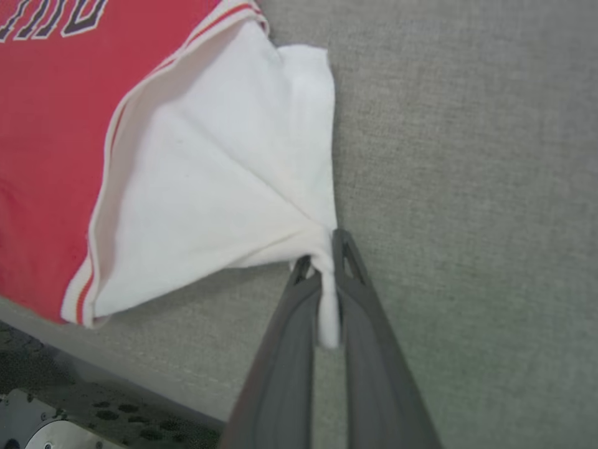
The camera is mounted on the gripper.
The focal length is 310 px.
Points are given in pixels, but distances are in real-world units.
Q: Distance from the spot at pixel (196, 72) to the spot at pixel (544, 343)?
A: approx 7.4 inches
Q: Work out how far the spot at pixel (544, 343) is from the camera's viewpoint.
A: Its depth is about 4.1 inches.
Q: Depth estimate for the spot at pixel (181, 78), please.
A: About 5.8 inches from the camera.
Q: How far does the spot at pixel (196, 72) lie from the point of view of this shot?
A: About 5.8 inches.
Q: Would the spot at pixel (530, 20) be more than 2 inches from the camera in this shot? True or false?
A: True
Q: Need depth of the spot at pixel (105, 151) from the camera.
A: Around 5.9 inches.
